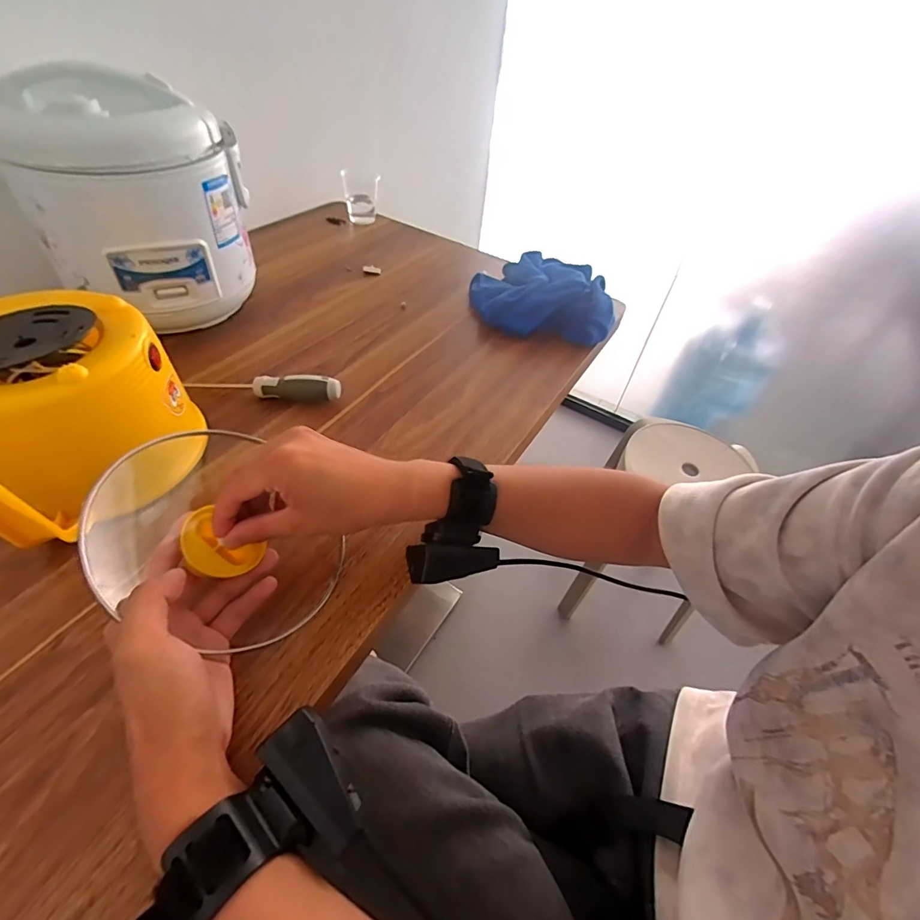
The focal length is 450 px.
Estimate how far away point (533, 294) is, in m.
0.614
